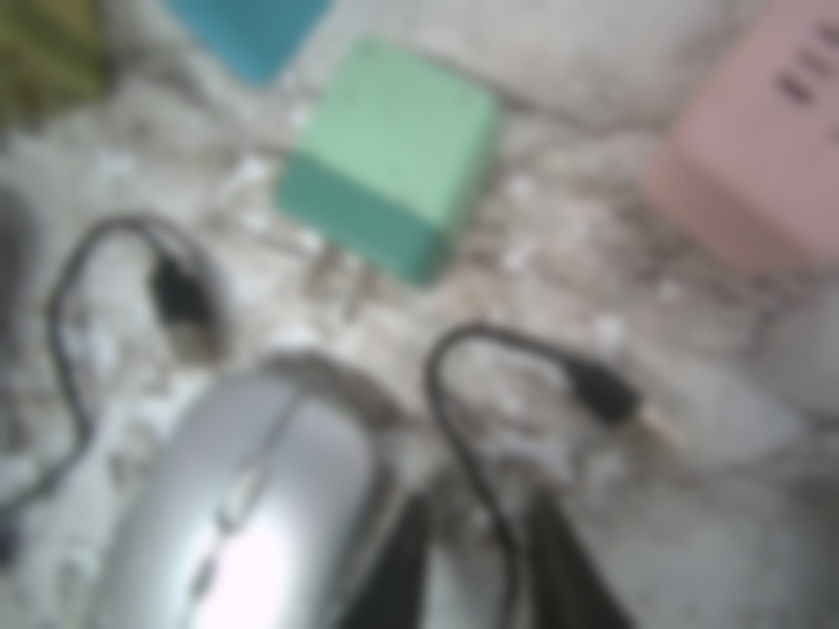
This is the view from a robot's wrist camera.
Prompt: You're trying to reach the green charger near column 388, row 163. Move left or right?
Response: My answer: left.

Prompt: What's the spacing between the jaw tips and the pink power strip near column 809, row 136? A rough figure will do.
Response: Roughly 0.11 m.

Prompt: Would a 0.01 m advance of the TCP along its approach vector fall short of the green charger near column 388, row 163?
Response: Yes.

